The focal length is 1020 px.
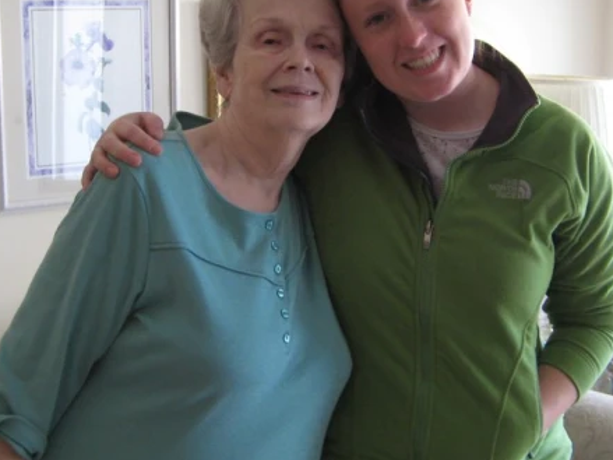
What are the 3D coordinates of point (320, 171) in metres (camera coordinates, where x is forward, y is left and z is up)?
(1.43, -0.02, 0.08)

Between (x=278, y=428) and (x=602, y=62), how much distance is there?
2.62 meters

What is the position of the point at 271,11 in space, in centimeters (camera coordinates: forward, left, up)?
(131, 5, 28)

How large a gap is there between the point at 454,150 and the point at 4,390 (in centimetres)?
65

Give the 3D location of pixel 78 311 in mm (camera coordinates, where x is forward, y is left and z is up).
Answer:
(1165, 256, -91)

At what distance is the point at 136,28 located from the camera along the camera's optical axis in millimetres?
2421

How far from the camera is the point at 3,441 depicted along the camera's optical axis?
1166 mm

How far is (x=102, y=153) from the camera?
124 centimetres

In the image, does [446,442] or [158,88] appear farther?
[158,88]

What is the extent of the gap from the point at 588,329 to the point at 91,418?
75 centimetres

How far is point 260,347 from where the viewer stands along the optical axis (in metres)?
1.24

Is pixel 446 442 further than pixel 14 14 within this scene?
No

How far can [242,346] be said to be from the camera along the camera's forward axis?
4.00 ft

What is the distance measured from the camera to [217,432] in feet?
3.96

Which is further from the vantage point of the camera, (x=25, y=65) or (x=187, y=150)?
(x=25, y=65)

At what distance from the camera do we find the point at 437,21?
51.9 inches

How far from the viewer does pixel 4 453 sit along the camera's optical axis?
1.17 meters

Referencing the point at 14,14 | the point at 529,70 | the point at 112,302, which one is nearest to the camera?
the point at 112,302

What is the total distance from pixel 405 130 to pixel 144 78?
3.98ft

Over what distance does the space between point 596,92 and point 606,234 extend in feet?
3.97

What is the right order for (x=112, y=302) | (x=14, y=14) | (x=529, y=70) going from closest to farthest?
(x=112, y=302), (x=14, y=14), (x=529, y=70)

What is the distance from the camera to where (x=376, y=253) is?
1353mm

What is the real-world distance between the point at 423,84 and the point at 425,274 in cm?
25
